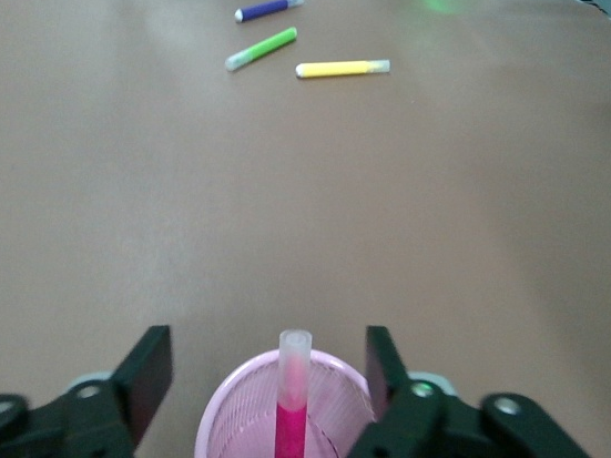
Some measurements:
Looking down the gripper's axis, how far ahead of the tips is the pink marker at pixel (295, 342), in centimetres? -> Moving straight along its axis, the tool tip reaches the level of the pink marker at pixel (295, 342) after 4.2 cm.
